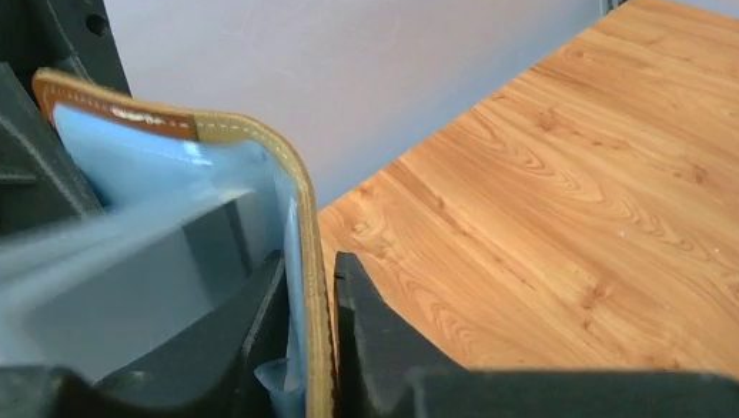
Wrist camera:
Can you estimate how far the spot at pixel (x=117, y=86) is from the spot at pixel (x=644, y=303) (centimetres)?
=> 51.0 centimeters
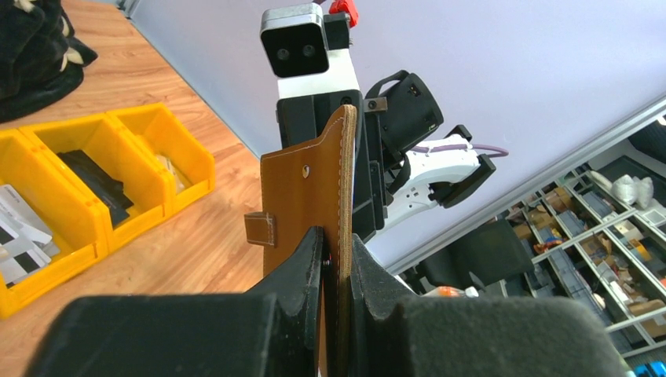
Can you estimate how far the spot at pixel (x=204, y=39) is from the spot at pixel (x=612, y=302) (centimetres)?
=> 486.6 centimeters
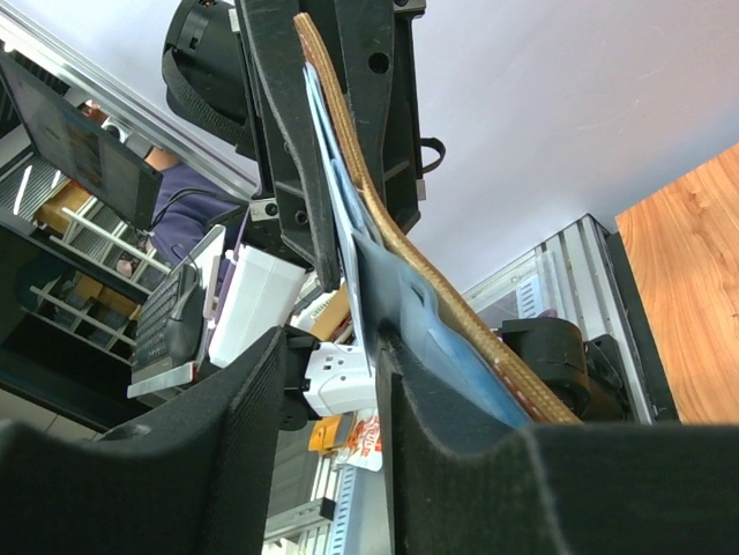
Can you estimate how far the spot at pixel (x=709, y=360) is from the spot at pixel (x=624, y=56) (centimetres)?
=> 33.1 centimeters
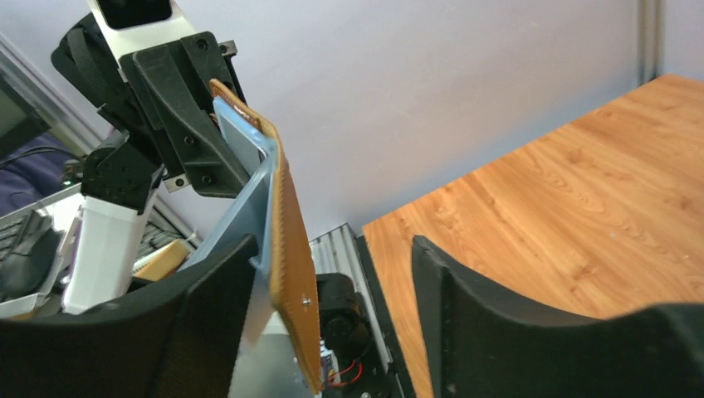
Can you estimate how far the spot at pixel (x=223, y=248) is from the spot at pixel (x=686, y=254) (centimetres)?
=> 58.7 centimeters
